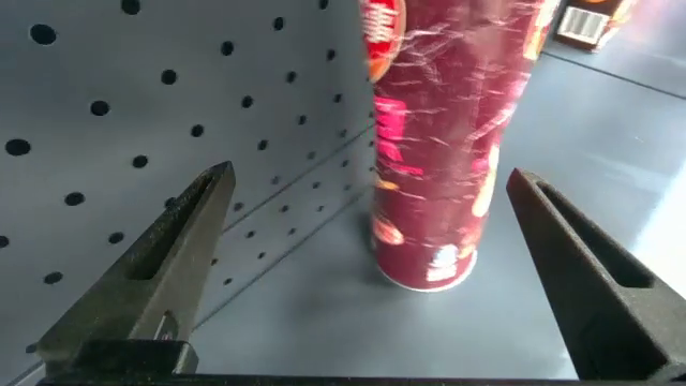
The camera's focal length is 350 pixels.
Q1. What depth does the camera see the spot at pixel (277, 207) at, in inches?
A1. It's roughly 8.2 inches from the lens.

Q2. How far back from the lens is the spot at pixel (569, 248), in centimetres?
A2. 9.1 centimetres from the camera.

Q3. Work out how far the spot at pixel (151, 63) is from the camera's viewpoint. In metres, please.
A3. Its depth is about 0.120 metres.

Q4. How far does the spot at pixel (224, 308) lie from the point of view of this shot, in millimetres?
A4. 209 millimetres from the camera.

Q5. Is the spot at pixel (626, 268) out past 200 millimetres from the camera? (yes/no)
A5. No

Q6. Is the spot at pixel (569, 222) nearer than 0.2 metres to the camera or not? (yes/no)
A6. Yes

